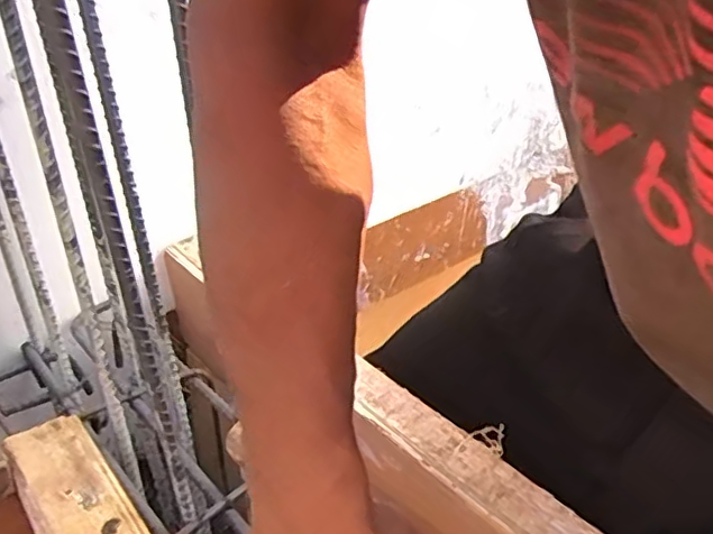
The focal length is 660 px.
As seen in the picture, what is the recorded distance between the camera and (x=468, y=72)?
1.129 metres

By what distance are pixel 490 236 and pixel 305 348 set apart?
1.035 m

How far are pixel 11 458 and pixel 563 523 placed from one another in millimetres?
410

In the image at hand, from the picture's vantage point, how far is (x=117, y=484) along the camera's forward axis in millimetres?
488

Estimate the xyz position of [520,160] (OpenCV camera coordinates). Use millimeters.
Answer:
(289, -193, 1271)

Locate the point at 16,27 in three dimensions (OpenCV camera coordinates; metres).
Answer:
(-0.222, -0.156, 0.405)

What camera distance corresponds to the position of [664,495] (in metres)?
0.415

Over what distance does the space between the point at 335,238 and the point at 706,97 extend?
0.146m

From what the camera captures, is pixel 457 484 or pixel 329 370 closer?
pixel 329 370

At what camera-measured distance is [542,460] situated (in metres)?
0.489

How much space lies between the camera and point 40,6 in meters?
0.490

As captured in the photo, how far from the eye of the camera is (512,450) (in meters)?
0.508

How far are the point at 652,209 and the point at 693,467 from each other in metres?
0.226

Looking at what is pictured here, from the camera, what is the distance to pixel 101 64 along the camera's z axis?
17.34 inches

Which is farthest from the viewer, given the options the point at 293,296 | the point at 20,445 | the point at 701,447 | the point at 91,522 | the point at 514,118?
the point at 514,118

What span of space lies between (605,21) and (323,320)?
14.9cm

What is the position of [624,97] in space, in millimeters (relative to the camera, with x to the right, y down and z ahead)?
(84, -54, 228)

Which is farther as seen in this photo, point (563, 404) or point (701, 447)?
point (563, 404)

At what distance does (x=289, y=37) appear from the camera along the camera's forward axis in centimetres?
27.3

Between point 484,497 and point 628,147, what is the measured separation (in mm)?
313

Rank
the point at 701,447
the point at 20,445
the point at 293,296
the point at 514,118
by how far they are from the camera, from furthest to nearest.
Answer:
the point at 514,118 > the point at 20,445 > the point at 701,447 > the point at 293,296

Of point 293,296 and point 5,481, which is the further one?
point 5,481

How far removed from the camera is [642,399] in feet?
1.393
